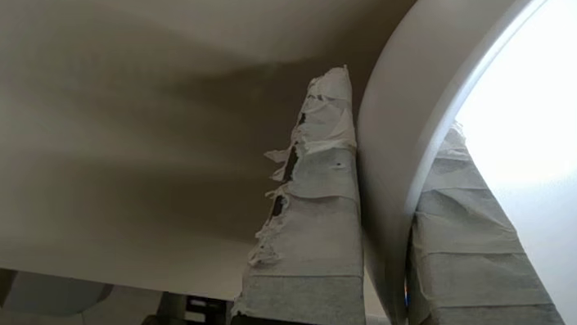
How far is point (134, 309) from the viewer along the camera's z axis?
4.566ft

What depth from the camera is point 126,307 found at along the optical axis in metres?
1.384

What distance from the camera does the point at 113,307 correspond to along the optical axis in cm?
137.4

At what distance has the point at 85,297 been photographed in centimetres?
102.0
